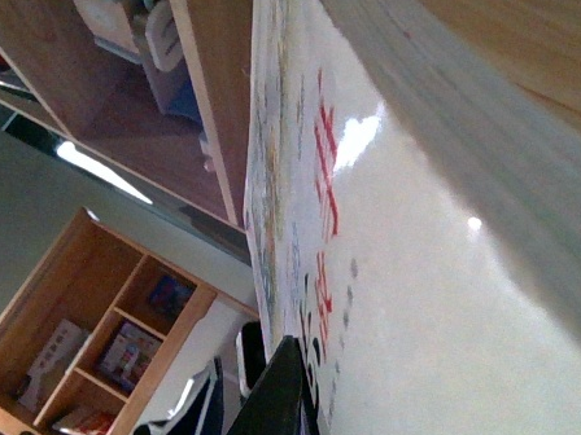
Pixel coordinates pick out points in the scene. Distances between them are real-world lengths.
The estimated distance from point (323, 123) to point (7, 51) is 73cm.
Depth-wise, of point (17, 40) and point (544, 7), the nearer is point (544, 7).
The vector from point (544, 7) to point (61, 58) has a length of 68cm.
Of point (323, 123) and point (49, 108), the lower depth value goes to point (323, 123).
The Euclidean distance from point (17, 40) to point (49, 108) measures 14cm.
Point (61, 58) sits 76cm from the camera.
From the viewpoint of this photo, point (7, 51) is 67cm away.
The camera's distance to point (297, 363) comes out to 9cm.
